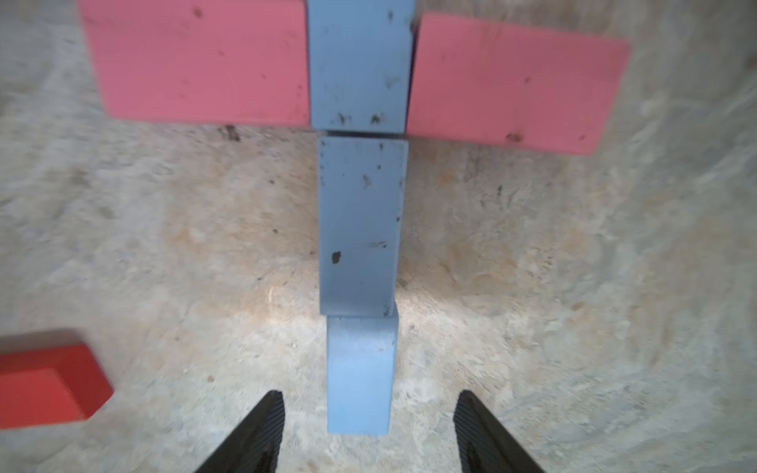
<question>Along the direction of approach, how far does the flat light blue block lie ahead of the tips in cm?</question>
<answer>1.6</answer>
<question>Tell me the sideways distance I'd have to cover to line up with the flat light blue block. Report lengths in cm. Count right as positive.</question>
<answer>-0.4</answer>
